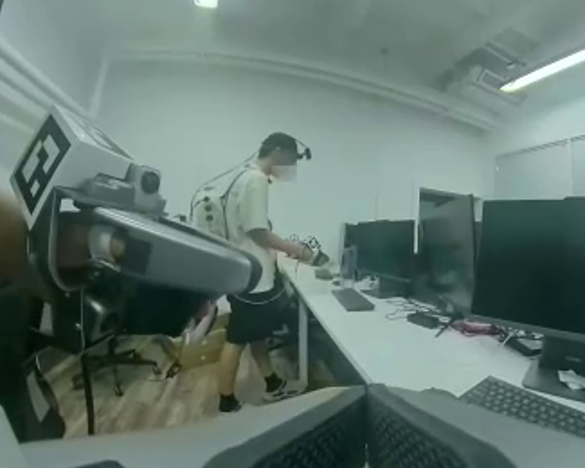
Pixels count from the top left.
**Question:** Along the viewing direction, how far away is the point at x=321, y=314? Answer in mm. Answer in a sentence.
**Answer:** Seen from the camera, the point at x=321, y=314 lies at a depth of 1122 millimeters.

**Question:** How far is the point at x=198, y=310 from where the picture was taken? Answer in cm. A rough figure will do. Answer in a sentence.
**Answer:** In this image, the depth of the point at x=198, y=310 is roughly 20 centimeters.

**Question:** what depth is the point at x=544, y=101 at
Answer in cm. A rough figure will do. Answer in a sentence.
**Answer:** The point at x=544, y=101 lies at roughly 236 centimeters from the camera.

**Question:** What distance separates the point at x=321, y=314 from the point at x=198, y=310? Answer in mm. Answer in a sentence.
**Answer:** The point at x=321, y=314 and the point at x=198, y=310 are 984 millimeters apart.

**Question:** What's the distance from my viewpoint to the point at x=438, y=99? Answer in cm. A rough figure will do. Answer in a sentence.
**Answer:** In camera coordinates, the point at x=438, y=99 has a depth of 300 centimeters.

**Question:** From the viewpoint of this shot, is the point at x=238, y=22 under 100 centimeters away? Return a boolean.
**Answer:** False

